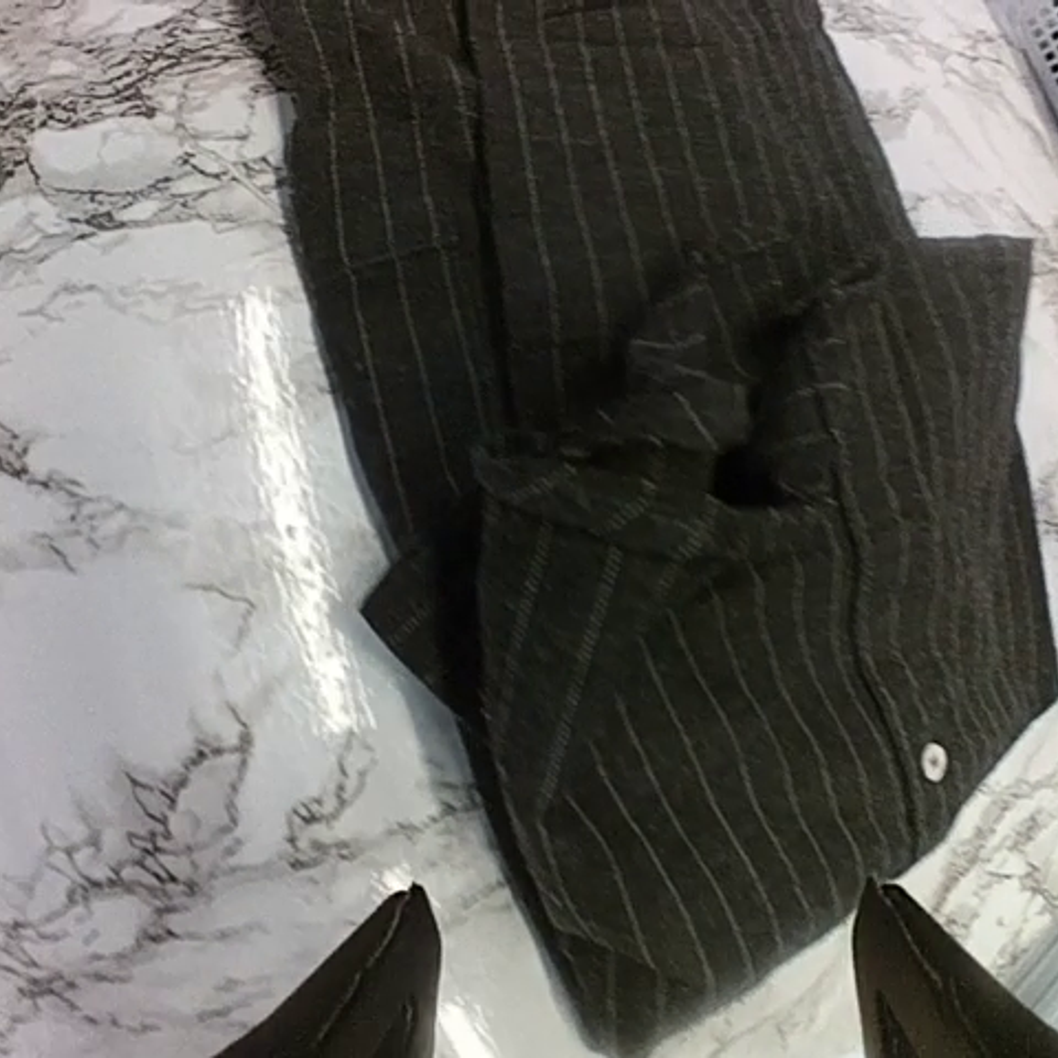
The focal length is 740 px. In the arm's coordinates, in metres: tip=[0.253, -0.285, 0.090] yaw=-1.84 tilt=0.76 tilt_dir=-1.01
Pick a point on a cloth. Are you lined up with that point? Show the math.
Cloth: at (682, 673)
Where the gripper would land, going straight down: (453, 804)
Error right in the picture ≈ 0.045 m
Error up in the picture ≈ 0.031 m
Picture right, in the arm's axes = (cos(yaw), sin(yaw)) = (cos(-1.84), sin(-1.84)) = (-0.266, -0.964)
Picture up, in the arm's axes = (-sin(yaw), cos(yaw)) = (0.964, -0.266)
Move = error right · picture right + error up · picture up = 0.045 · (-0.266, -0.964) + 0.031 · (0.964, -0.266) = (0.018, -0.052) m
New position = tip + move = (0.253, -0.285) + (0.018, -0.052) = (0.271, -0.337) m
Distance to move = √(0.018² + (-0.052)²) = 0.055 m
Lined up (within 0.02 m)? 0.055 ≥ 0.02, so no
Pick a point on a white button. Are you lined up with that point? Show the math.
White button: at (931, 759)
Where the gripper would land, going straight down: (453, 804)
Error right in the picture ≈ 0.138 m
Error up in the picture ≈ -0.002 m
Picture right, in the arm's axes = (cos(yaw), sin(yaw)) = (cos(-1.84), sin(-1.84)) = (-0.266, -0.964)
Picture up, in the arm's axes = (-sin(yaw), cos(yaw)) = (0.964, -0.266)
Move = error right · picture right + error up · picture up = 0.138 · (-0.266, -0.964) + (-0.002) · (0.964, -0.266) = (-0.039, -0.133) m
New position = tip + move = (0.253, -0.285) + (-0.039, -0.133) = (0.214, -0.418) m
Distance to move = √((-0.039)² + (-0.133)²) = 0.139 m
Lined up (within 0.02 m)? 0.139 ≥ 0.02, so no
